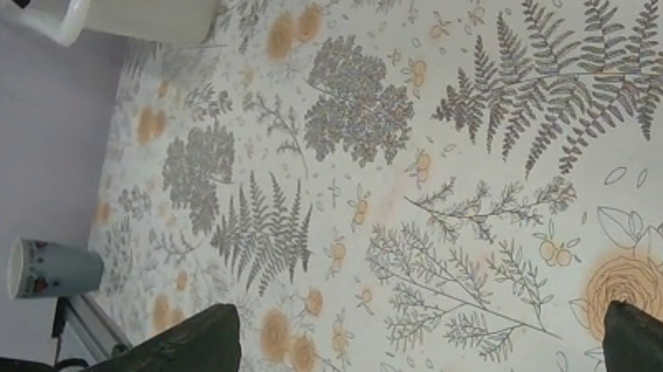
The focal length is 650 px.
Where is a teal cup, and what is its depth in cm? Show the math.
Pixel: (47, 268)
Endpoints: (56, 243), (56, 296)
Apparent size = 296 - 243 = 53 px
Real size ≈ 6.1 cm
Depth = focal length * real size / apparent size = 650 * 6.1 / 53 = 74.8 cm
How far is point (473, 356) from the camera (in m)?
0.35
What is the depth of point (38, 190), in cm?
80.9
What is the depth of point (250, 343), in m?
0.51
